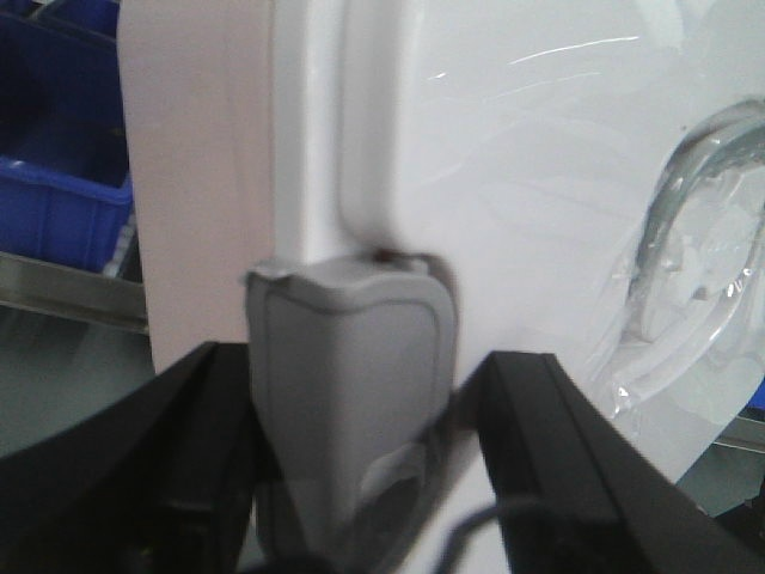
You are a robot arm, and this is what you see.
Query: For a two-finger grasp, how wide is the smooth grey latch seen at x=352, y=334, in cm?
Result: ~3.3 cm
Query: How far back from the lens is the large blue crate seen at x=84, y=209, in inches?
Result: ~29.1 in
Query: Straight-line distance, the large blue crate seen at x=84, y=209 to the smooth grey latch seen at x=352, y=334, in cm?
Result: ~74.8 cm
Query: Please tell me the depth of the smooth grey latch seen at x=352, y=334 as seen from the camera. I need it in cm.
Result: ~8.3 cm
